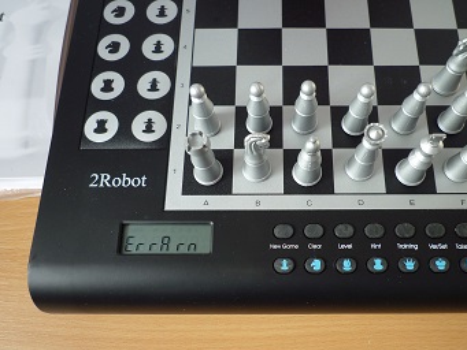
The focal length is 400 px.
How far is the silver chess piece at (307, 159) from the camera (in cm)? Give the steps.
Endpoints: (319, 140), (300, 185)
Actual span ≈ 2.5 cm
Span in the image = √((319 − 300)² + (185 − 140)²) = 49 px
Distance = focal length × actual span ÷ span in the image = 400 × 2.5 ÷ 49 = 20.4 cm
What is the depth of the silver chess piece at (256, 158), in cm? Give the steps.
Endpoints: (257, 133), (257, 182)
Actual span ≈ 2.7 cm
Span in the image = 182 − 133 = 49 px
Distance = focal length × actual span ÷ span in the image = 400 × 2.7 ÷ 49 = 22.0 cm
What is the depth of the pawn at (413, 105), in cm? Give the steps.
Endpoints: (423, 82), (398, 133)
Actual span ≈ 3.1 cm
Span in the image = √((423 − 398)² + (133 − 82)²) = 57 px
Distance = focal length × actual span ÷ span in the image = 400 × 3.1 ÷ 57 = 21.8 cm
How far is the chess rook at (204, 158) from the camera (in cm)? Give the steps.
Endpoints: (188, 133), (214, 184)
Actual span ≈ 2.9 cm
Span in the image = √((214 − 188)² + (184 − 133)²) = 57 px
Distance = focal length × actual span ÷ span in the image = 400 × 2.9 ÷ 57 = 20.4 cm
